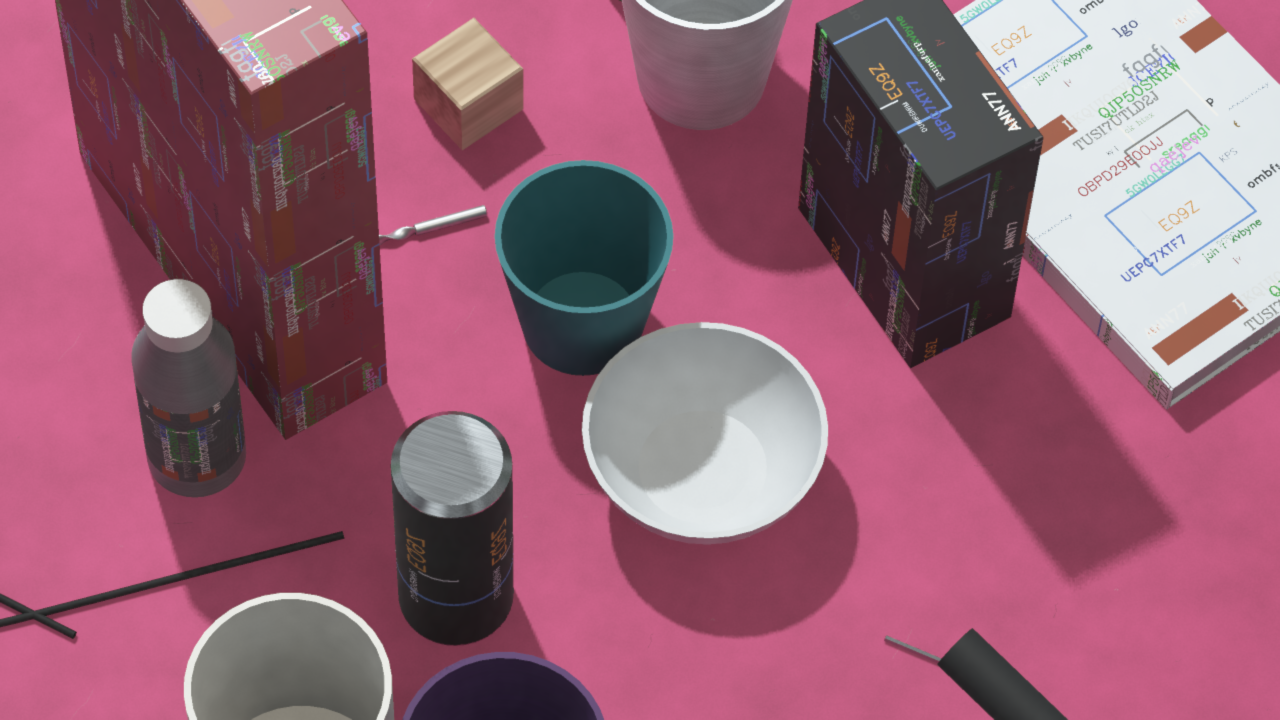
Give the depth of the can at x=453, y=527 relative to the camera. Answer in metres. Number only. 2.0
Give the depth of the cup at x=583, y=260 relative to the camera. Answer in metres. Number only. 2.2
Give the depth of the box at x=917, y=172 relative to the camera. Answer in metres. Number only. 2.0
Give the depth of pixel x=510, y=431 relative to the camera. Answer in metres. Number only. 2.1
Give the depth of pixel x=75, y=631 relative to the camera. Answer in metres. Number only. 2.1
